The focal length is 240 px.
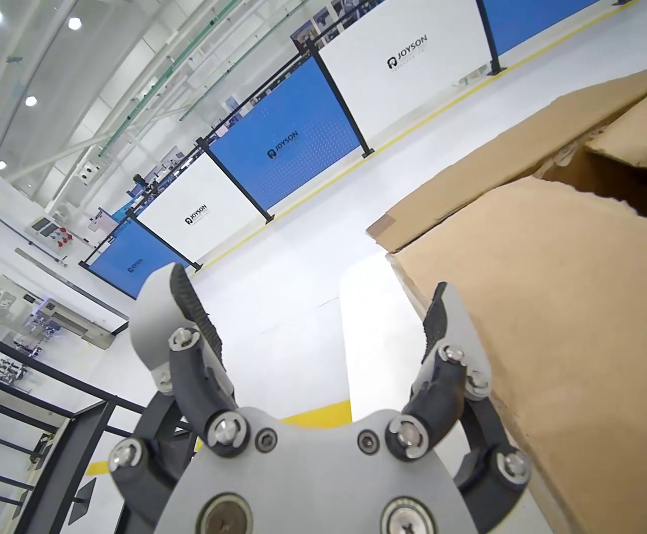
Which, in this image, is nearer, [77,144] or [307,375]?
[307,375]

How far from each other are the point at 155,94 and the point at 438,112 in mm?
6178

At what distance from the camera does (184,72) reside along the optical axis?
5.36 metres

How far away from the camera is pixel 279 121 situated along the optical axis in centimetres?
243.6

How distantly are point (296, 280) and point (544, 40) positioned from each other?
334.2cm

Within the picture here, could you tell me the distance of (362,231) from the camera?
1.76 meters

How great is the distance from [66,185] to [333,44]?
21.358 feet

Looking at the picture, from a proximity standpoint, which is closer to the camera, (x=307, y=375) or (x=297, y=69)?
(x=307, y=375)

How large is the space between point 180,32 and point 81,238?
482.1 cm

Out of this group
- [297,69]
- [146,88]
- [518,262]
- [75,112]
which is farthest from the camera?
[146,88]

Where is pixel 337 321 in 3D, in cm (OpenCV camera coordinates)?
(13.0, 26.8, 133.7)

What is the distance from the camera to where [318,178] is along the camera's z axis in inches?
118.49

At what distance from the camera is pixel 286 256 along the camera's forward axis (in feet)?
7.09

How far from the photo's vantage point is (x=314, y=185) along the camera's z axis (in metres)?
3.00

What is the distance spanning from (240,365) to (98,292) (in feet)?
11.62

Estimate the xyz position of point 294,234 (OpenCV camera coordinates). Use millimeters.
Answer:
(-193, -371, 2370)

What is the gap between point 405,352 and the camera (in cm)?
30.9

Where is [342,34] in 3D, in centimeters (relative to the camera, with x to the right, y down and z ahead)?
(24.6, -209.0, 200.4)

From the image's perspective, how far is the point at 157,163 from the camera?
20.184 ft

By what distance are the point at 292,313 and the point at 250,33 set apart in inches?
302.39

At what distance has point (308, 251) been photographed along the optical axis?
6.614ft

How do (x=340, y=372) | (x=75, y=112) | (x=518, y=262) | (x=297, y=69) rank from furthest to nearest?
(x=75, y=112)
(x=297, y=69)
(x=340, y=372)
(x=518, y=262)

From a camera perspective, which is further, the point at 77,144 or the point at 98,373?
the point at 77,144
